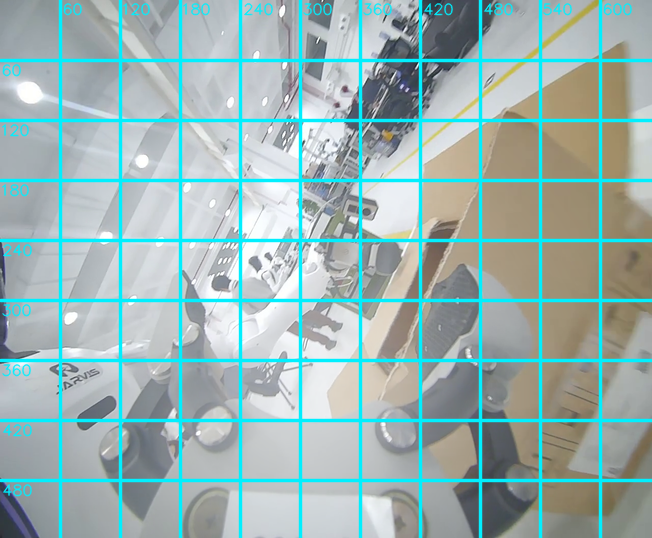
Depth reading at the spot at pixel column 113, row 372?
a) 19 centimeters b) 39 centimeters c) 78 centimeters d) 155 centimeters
b) 39 centimeters
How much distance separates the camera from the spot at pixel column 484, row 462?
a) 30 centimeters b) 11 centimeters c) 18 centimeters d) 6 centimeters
d) 6 centimeters
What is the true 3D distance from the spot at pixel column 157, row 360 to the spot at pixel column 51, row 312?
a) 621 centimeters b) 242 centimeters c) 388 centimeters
a) 621 centimeters
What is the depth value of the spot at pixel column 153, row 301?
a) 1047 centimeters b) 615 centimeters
b) 615 centimeters
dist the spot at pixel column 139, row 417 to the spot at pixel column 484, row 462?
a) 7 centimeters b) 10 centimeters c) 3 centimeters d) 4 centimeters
b) 10 centimeters
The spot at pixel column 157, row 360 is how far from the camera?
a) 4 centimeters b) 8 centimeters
b) 8 centimeters
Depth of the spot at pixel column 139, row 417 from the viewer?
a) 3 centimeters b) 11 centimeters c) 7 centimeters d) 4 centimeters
c) 7 centimeters
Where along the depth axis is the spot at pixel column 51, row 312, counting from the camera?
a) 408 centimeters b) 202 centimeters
a) 408 centimeters
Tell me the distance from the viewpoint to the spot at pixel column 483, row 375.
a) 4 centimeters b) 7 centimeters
b) 7 centimeters
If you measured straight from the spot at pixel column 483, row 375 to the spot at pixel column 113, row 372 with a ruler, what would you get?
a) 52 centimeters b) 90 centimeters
a) 52 centimeters
